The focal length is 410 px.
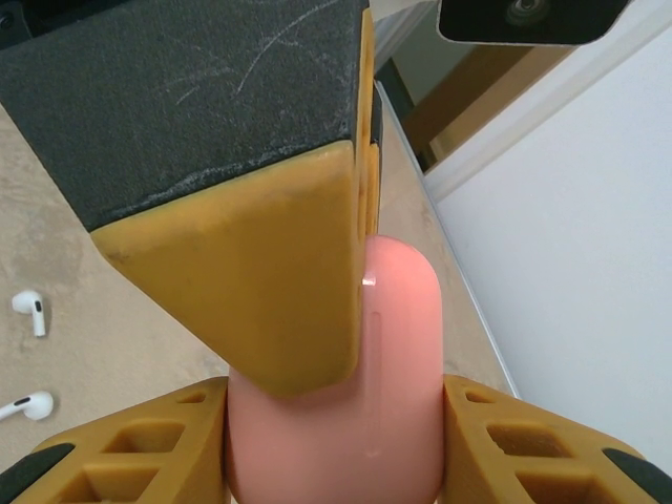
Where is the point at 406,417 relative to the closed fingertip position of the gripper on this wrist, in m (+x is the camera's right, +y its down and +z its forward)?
(0.013, -0.002, -0.016)

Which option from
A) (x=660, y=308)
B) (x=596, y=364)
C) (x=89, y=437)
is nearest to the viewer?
(x=89, y=437)

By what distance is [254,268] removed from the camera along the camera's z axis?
6.0 cm

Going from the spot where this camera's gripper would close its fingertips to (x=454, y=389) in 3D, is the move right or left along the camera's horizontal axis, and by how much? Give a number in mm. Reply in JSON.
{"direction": "right", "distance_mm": 24}

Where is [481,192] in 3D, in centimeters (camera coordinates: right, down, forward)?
(25.6, -9.8, 71.6)

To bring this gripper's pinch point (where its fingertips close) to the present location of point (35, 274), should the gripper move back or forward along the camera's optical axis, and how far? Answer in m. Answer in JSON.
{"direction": "forward", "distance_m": 0.199}

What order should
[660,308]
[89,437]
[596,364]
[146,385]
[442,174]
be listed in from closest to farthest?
[89,437], [146,385], [660,308], [596,364], [442,174]

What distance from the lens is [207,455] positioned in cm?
7.2

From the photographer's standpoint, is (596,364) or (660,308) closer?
(660,308)

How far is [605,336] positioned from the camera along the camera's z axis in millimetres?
552

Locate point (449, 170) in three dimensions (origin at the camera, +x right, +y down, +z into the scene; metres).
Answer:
(0.216, -0.146, 0.767)

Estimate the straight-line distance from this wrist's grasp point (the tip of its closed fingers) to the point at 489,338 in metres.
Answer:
0.554

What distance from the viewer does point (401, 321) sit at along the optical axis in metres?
0.081

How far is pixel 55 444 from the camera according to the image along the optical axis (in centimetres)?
6.4

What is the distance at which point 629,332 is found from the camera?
20.91 inches

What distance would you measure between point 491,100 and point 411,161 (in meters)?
0.171

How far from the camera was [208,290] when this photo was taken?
6.2cm

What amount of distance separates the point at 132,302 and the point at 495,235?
0.568 meters

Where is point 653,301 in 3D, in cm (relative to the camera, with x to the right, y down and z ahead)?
(40.1, 6.6, 51.3)

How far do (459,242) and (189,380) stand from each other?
55.5 cm

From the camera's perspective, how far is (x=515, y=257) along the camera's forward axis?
0.660 metres

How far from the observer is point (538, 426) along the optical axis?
71 mm

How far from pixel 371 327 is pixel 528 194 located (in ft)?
2.138

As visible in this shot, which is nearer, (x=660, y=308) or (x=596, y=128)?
(x=660, y=308)

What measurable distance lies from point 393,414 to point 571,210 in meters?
0.624

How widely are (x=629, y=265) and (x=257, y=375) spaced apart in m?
0.610
